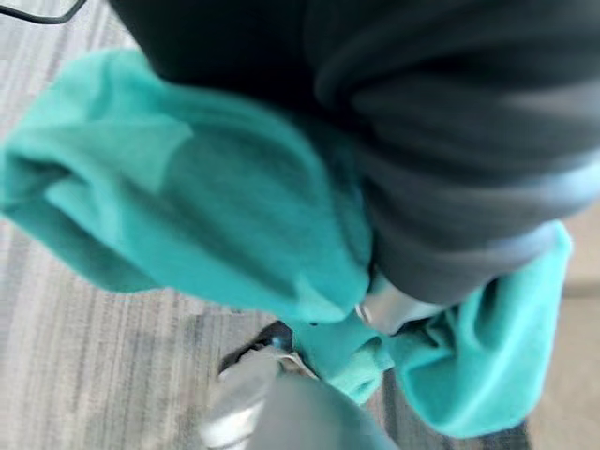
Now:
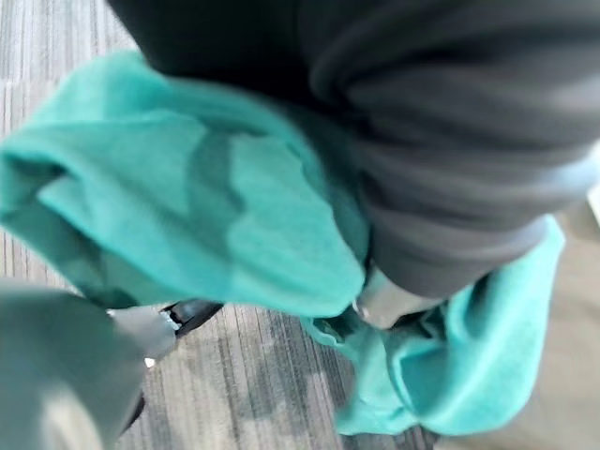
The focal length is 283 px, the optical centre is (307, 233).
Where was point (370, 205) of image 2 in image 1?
on the gripper
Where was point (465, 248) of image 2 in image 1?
moved
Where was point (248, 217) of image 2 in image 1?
moved
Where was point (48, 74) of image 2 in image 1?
hidden
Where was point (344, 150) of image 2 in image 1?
moved
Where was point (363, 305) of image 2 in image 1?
on the gripper
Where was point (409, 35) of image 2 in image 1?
on the gripper
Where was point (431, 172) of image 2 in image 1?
moved
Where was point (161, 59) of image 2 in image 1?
on the gripper
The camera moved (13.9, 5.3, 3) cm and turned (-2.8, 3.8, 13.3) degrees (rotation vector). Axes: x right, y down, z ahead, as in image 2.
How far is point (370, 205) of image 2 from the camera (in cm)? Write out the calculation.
Same point in image 1: it moves with the camera, so can't triangulate
Depth by eye ~ 7.5 cm
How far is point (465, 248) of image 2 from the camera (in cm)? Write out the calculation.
Same point in image 1: it moved, so can't triangulate
Depth by eye ~ 7.0 cm
